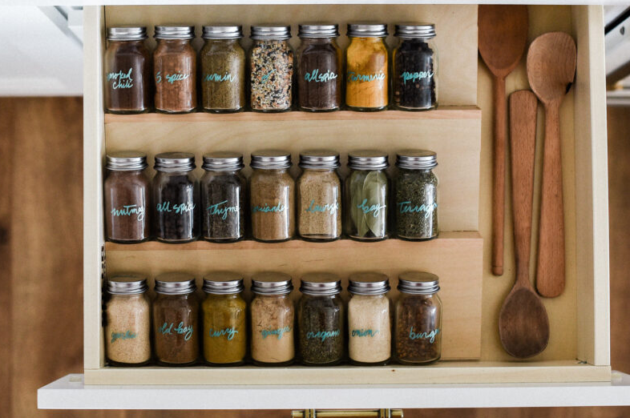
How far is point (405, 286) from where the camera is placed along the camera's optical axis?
3.39ft

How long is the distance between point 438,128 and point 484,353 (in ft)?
1.33

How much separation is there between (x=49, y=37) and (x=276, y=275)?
62 centimetres

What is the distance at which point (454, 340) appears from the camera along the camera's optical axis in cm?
112

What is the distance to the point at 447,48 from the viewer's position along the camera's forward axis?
1099 mm

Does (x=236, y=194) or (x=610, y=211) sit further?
(x=610, y=211)

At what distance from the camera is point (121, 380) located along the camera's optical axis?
3.29 ft

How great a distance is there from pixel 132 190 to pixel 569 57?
76 centimetres

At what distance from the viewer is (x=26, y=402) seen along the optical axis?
69.8 inches

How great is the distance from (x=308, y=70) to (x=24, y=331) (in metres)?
1.21

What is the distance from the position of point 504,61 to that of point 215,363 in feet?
2.30

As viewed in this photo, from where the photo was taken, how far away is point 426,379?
1.01m

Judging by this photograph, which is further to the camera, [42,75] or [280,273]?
[42,75]

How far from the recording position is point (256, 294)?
105 centimetres

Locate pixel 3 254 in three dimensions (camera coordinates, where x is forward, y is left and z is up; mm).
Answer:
(1758, 853, -124)

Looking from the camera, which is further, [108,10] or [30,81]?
[30,81]

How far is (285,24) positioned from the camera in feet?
3.61

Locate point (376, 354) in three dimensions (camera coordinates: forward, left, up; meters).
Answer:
(1.03, -0.10, -0.23)

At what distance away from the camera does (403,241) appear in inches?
41.3

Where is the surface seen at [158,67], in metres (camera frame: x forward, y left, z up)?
(1.04, 0.25, 0.23)

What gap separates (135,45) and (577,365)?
88cm
